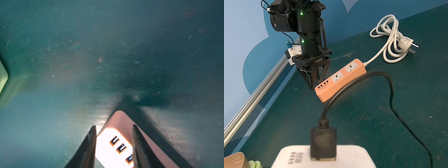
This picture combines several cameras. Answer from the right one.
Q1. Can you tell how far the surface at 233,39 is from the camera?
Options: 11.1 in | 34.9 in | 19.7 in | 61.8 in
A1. 19.7 in

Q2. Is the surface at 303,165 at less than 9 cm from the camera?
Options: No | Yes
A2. Yes

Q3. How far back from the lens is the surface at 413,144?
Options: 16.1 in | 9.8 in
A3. 9.8 in

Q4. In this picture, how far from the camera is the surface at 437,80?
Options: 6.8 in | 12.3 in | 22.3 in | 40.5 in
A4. 12.3 in

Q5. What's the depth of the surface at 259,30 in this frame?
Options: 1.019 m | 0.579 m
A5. 0.579 m

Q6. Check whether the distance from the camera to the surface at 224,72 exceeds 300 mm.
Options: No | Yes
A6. Yes

